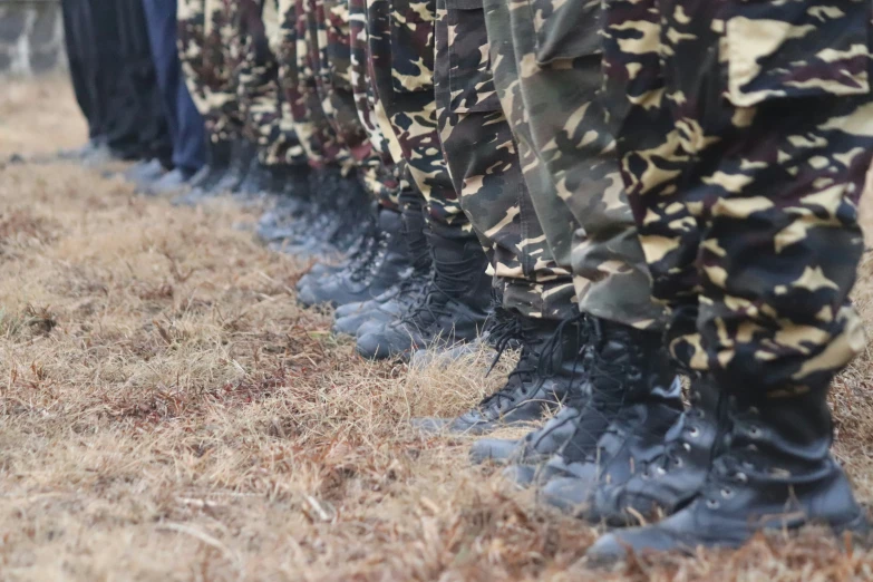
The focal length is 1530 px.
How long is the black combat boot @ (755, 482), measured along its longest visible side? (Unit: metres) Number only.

0.28

